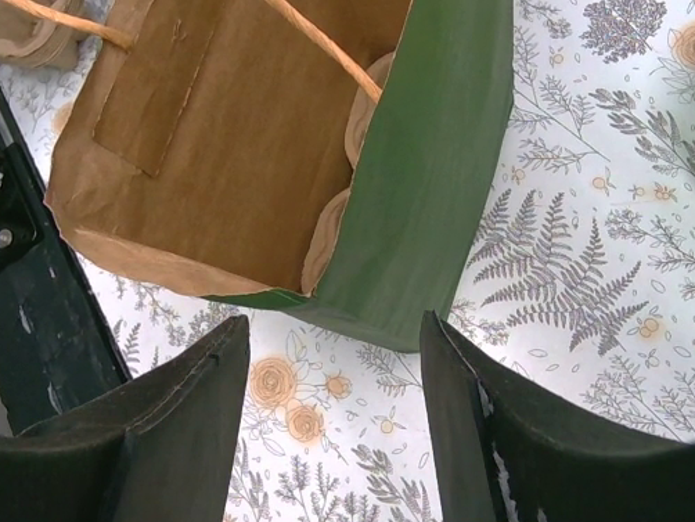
Question: Need depth of the point at (691, 25) from the camera. Give it in cm. Number only.
Answer: 40.3

Question: Let me know whether the point at (310, 392) is farther from the camera than 70 cm. Write 1 for yes and 0 for no.
Answer: 0

Question: Find the depth of the point at (231, 190). Give it in cm. Number only.
Answer: 29.6

Question: How far back from the lens is the point at (248, 513) (cm)? Number only.
Answer: 41.6

Question: So how far away from us is the point at (195, 9) in this picture (cm)? Number only.
Answer: 23.2

Question: How far into the scene is the point at (213, 452), counting from the camera (cm)? Number only.
Answer: 10.8

Question: In this picture, how far from the camera is the point at (164, 384) (cm)? Number only.
Answer: 9.5

Question: What's the length of the vector from the point at (195, 9) to the point at (231, 190) (cm)? Number only.
Answer: 9.5

